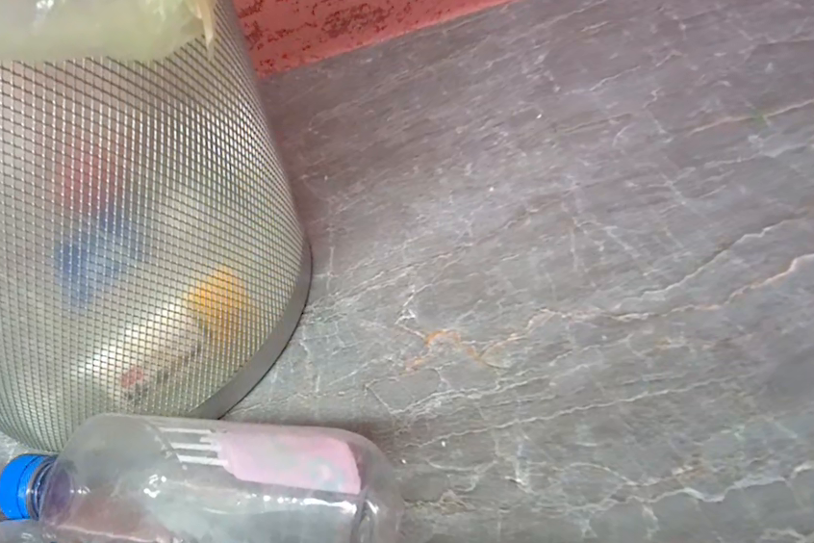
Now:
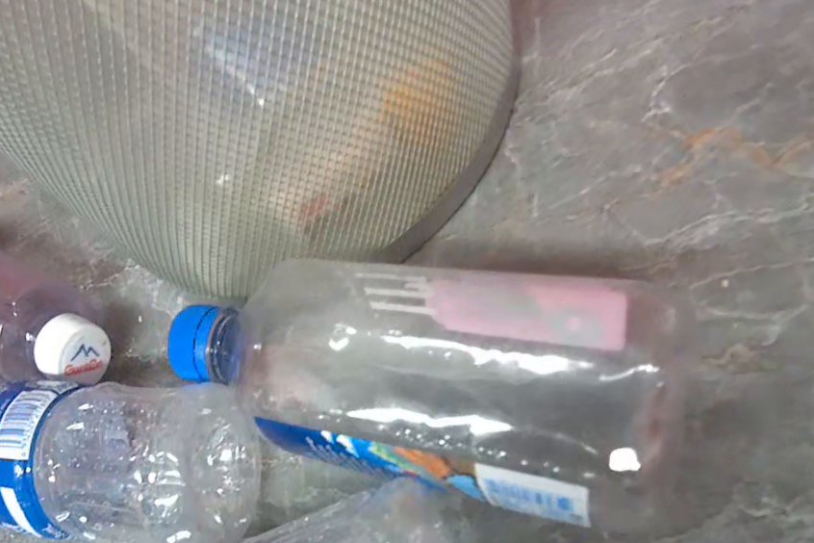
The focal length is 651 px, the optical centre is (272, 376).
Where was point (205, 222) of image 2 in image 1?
[42, 390]
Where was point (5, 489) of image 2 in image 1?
out of view
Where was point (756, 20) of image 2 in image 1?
[473, 257]
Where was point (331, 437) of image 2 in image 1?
out of view
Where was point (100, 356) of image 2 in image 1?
out of view
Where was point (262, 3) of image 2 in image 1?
[63, 220]
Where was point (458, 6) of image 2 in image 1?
[239, 233]
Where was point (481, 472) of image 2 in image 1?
out of view
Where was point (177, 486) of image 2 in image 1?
out of view
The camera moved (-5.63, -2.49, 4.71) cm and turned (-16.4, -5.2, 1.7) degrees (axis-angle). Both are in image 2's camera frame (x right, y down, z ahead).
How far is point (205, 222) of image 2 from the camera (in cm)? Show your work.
In image 1: (42, 390)
Lens distortion: small, but non-square pixels can throw off triangulation
Estimated depth ~ 23.8 cm
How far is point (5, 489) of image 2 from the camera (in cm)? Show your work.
In image 1: out of view, so can't triangulate
Estimated depth ~ 25.7 cm
